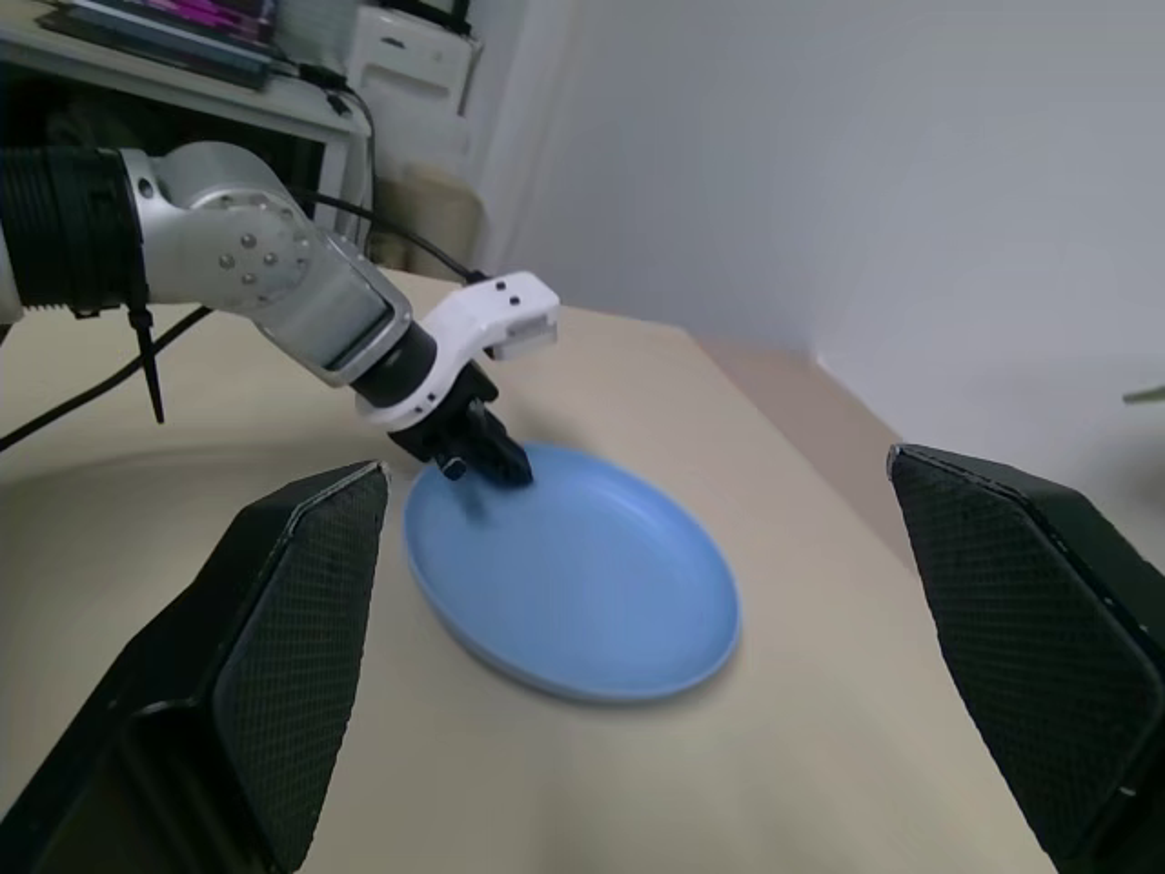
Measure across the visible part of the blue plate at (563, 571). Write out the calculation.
Actual span ≈ 18.6 cm
Edge pixels: (410, 495), (729, 654)
Span in the image = √((729 - 410)² + (654 - 495)²) = 356 px
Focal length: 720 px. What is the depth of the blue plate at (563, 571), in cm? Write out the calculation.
Depth = focal length × actual span / span in the image = 720 × 18.6 / 356 = 37.6 cm
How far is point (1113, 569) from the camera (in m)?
0.07
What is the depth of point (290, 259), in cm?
29.6
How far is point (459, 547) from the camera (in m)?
0.38
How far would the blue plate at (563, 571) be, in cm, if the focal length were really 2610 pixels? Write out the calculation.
Depth = focal length × actual span / span in the image = 2610 × 18.6 / 356 = 136.4 cm
